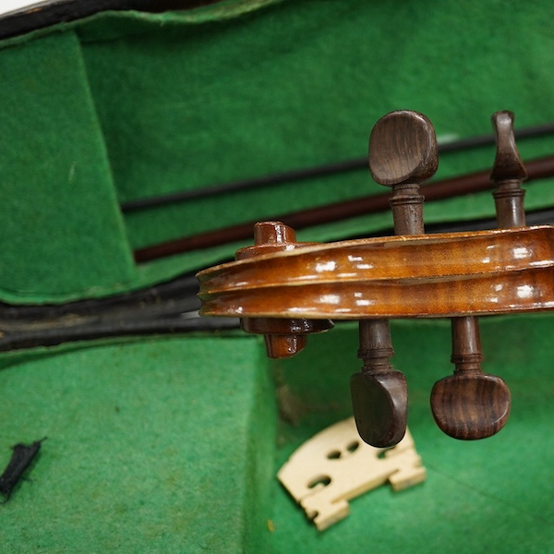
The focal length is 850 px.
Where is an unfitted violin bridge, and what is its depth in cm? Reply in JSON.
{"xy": [346, 471], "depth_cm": 32.4}
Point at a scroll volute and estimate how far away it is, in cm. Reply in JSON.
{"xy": [279, 327], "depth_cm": 22.2}
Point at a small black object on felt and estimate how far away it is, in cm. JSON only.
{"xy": [17, 467], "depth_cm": 29.2}
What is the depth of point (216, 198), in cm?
36.0
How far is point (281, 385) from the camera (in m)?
0.35
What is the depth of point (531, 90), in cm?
35.2
